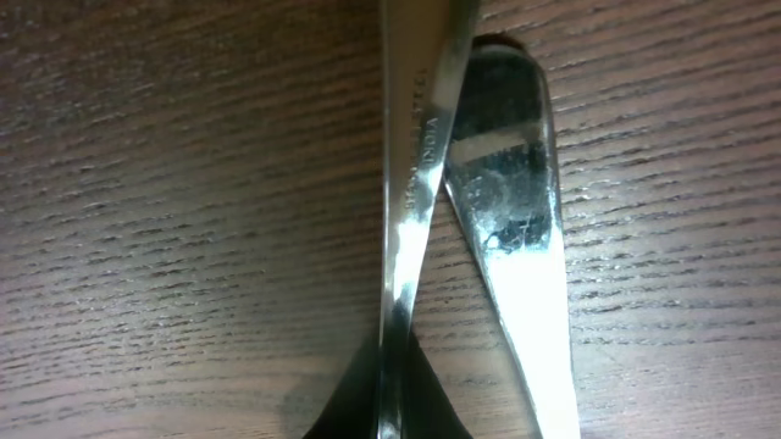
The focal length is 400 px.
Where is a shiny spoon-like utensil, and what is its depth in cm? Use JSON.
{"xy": [500, 170], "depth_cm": 6.8}
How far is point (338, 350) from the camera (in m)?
0.095
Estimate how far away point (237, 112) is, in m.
0.066
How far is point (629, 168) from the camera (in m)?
0.070
